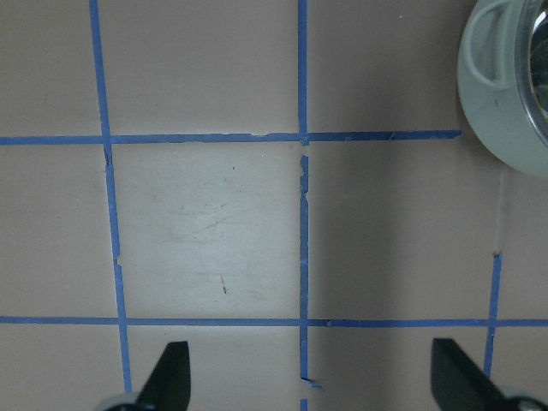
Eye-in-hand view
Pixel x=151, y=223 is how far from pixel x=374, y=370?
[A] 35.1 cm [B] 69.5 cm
[A] 35.1 cm

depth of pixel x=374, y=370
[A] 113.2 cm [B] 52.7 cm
[B] 52.7 cm

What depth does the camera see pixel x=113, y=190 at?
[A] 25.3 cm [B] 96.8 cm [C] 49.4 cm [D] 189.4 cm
[C] 49.4 cm

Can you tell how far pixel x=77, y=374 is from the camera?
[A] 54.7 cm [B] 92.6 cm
[A] 54.7 cm

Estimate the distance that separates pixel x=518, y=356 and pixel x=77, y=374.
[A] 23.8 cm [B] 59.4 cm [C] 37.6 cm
[B] 59.4 cm

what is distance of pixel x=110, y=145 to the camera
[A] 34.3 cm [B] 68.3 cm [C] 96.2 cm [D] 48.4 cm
[D] 48.4 cm

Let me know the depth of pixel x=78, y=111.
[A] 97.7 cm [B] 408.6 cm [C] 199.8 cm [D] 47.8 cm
[D] 47.8 cm

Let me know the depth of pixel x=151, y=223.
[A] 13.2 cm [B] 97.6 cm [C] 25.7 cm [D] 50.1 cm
[D] 50.1 cm

